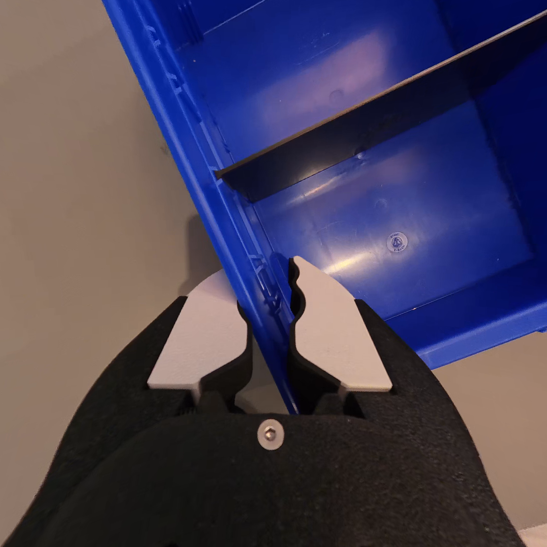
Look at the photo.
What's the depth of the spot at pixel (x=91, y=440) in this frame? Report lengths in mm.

51

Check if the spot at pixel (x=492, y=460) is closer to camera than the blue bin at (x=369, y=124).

no

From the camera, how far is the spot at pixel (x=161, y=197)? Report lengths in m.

0.191

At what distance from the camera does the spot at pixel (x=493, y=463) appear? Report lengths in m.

0.191

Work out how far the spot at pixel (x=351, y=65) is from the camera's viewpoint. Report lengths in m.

0.168

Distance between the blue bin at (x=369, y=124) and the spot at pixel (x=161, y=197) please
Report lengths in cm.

16.1

